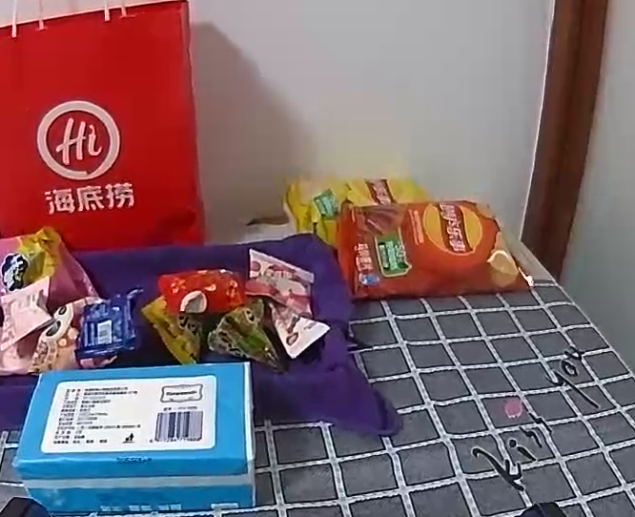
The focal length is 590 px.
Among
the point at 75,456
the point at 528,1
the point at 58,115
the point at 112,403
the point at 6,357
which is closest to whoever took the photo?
the point at 75,456

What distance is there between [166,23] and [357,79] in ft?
0.875

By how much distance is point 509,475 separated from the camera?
38.8 centimetres

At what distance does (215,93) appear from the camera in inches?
26.25

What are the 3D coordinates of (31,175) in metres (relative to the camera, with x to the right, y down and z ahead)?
(-0.288, -0.093, 0.547)

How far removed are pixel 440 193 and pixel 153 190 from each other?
1.298ft

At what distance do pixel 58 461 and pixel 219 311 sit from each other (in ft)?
0.633

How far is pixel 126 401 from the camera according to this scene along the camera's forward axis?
1.204 feet

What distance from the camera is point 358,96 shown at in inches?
27.73

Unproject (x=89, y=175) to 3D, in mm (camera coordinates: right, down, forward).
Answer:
(-228, -88, 558)

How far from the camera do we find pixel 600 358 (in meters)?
0.508

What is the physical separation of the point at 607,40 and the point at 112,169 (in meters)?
0.610

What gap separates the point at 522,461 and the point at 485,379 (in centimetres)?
9.3

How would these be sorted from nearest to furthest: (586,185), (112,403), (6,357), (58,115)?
(112,403) < (6,357) < (58,115) < (586,185)

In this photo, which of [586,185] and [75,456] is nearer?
[75,456]

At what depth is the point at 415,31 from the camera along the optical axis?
0.676 meters

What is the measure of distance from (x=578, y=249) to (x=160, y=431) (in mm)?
648

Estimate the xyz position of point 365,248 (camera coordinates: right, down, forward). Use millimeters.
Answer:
(47, -10, 572)

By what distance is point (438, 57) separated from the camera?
2.289 ft

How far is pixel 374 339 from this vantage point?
523 millimetres

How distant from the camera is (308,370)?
0.474 meters

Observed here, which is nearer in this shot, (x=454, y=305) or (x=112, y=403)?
(x=112, y=403)

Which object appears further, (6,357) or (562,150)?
(562,150)
